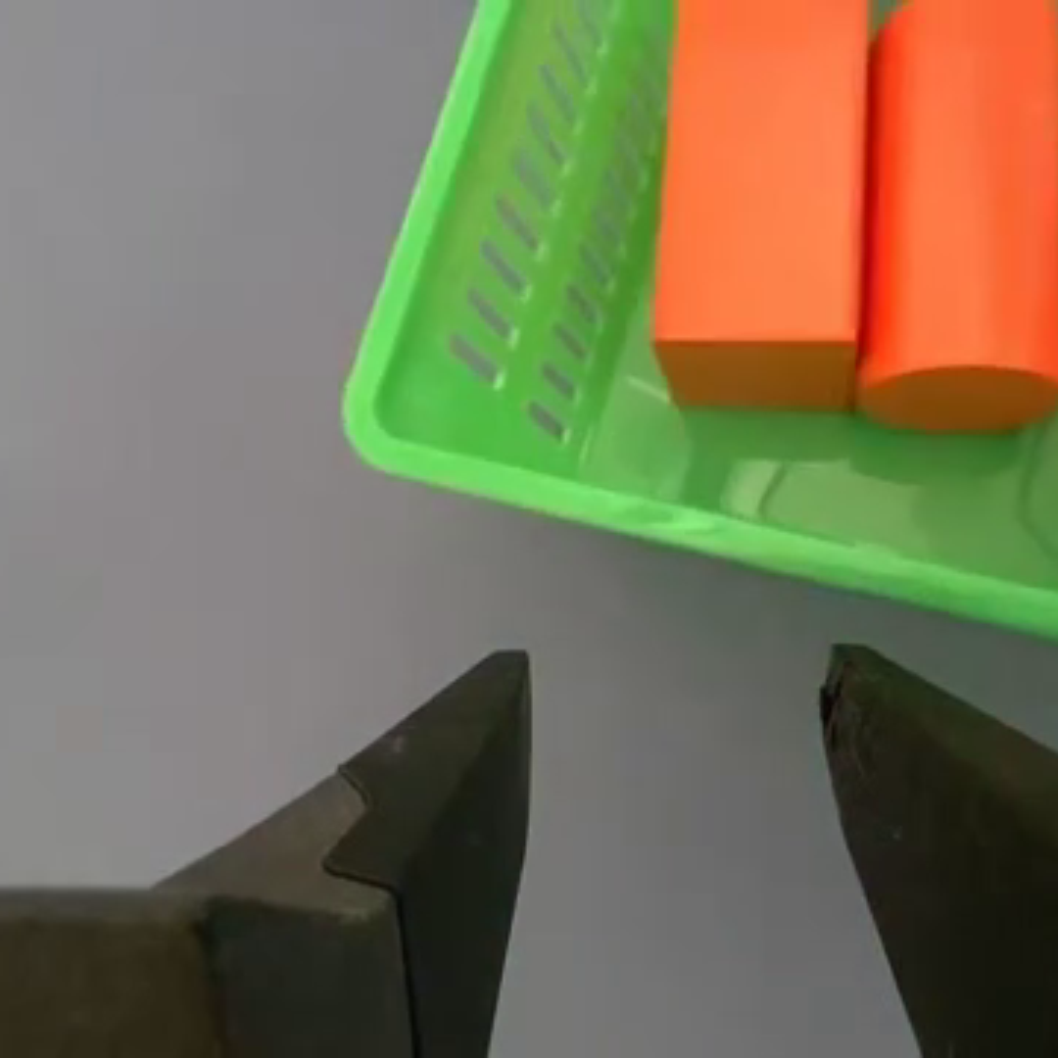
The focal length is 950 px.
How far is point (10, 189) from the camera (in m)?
0.212
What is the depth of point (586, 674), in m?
0.165
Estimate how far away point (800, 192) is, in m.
0.136
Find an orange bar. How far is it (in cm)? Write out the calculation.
Pixel: (765, 142)
Edges: (666, 199), (863, 206)
Apparent size = √((863 - 666)² + (206 - 199)²) = 197 px
Real size ≈ 2.8 cm
Distance = focal length × real size / apparent size = 950 × 2.8 / 197 = 13.5 cm
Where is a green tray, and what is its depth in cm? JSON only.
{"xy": [509, 409], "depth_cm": 14.4}
